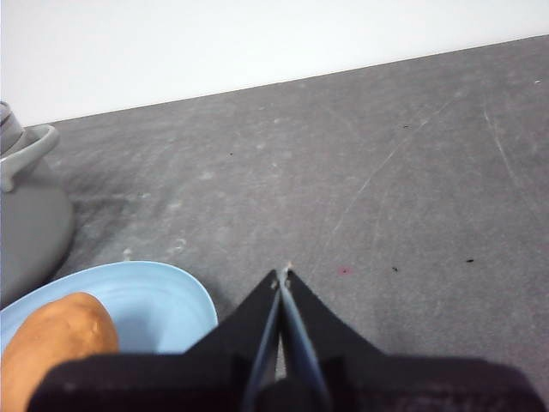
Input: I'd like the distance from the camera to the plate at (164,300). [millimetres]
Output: 297 millimetres
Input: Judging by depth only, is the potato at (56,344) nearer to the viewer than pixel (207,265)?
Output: yes
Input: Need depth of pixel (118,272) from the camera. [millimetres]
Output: 314 millimetres
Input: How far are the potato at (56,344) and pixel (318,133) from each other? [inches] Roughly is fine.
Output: 15 inches
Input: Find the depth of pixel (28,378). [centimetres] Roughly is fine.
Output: 19 centimetres
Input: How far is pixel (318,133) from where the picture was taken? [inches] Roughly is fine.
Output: 20 inches
